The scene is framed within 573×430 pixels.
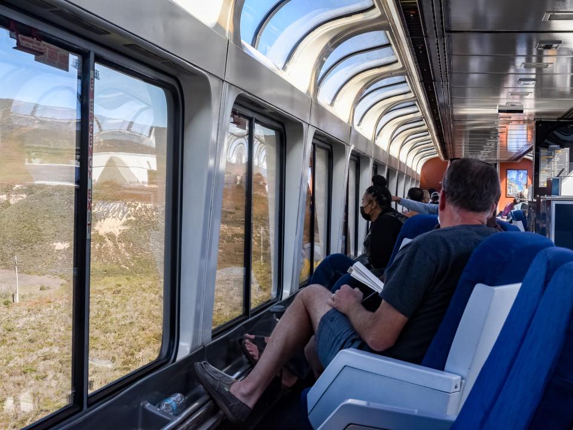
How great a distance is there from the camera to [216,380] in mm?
3195

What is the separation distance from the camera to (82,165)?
271 centimetres

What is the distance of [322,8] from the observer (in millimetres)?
5539

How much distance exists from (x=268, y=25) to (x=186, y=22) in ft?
6.60

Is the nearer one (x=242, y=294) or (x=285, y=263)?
(x=242, y=294)

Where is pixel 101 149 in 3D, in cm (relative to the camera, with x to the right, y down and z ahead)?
(-90, -32, 289)

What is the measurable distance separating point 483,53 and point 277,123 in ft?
7.76

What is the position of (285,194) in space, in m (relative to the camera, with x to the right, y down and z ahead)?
(-0.01, -0.20, 5.94)

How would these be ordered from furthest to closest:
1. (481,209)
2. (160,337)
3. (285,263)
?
(285,263), (160,337), (481,209)

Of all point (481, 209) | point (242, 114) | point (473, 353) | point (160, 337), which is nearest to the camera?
point (473, 353)

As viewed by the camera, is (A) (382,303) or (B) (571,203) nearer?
(A) (382,303)

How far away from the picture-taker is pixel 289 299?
5.90 m

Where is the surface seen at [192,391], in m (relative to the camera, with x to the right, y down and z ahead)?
(-0.58, 1.10, 3.70)

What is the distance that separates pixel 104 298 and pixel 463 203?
1.78 meters

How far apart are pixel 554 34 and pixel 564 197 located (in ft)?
7.04

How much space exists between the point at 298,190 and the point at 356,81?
2837 mm

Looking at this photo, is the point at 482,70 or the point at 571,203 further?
the point at 482,70

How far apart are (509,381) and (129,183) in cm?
228

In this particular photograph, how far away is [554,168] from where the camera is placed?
1029cm

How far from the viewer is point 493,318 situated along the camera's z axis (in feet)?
6.70

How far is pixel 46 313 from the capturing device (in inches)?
101

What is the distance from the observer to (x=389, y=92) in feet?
32.3

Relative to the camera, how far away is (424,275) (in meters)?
2.34
